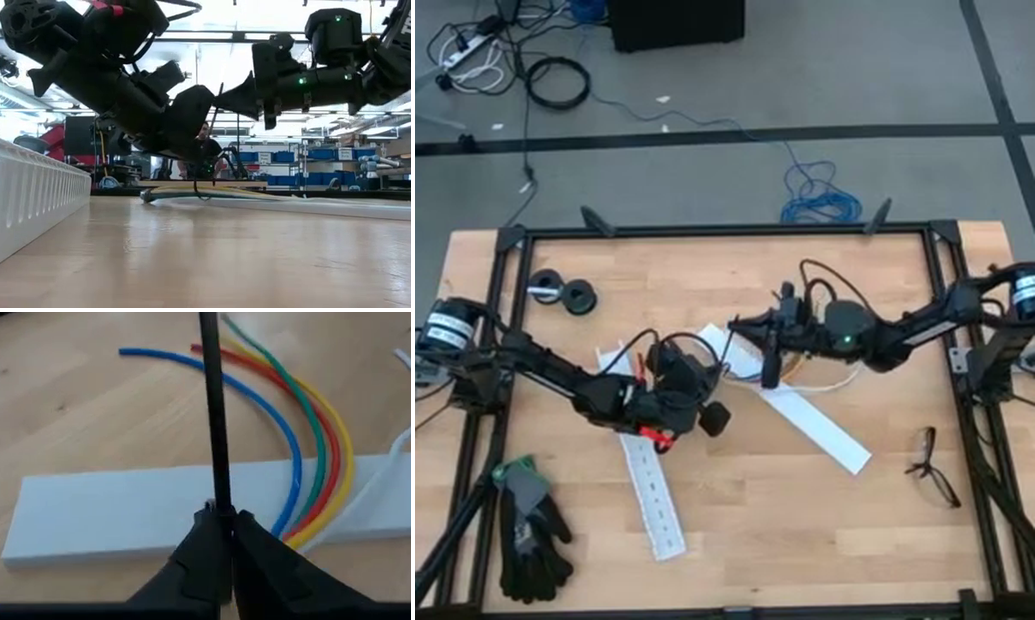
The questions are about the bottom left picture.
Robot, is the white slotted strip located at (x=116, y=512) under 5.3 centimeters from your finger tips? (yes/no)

no

